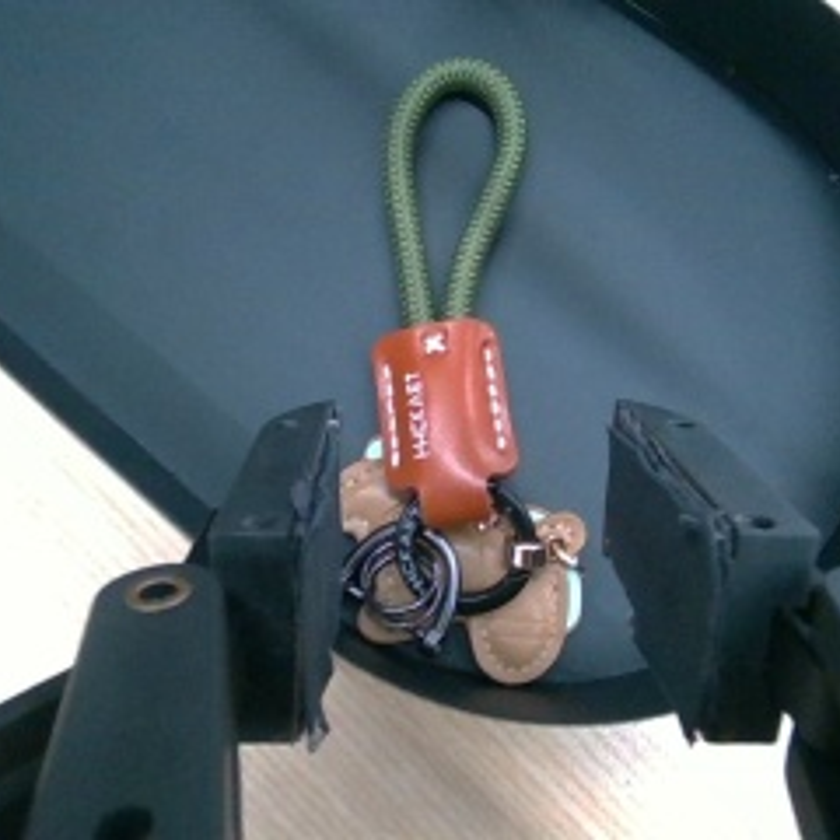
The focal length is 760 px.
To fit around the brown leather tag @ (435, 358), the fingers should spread 0.025 m.
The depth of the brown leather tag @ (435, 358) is 0.150 m.
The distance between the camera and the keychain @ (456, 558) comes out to 0.147 m.
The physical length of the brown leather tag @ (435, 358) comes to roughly 0.040 m.
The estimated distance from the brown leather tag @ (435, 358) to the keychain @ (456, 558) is 0.039 m.
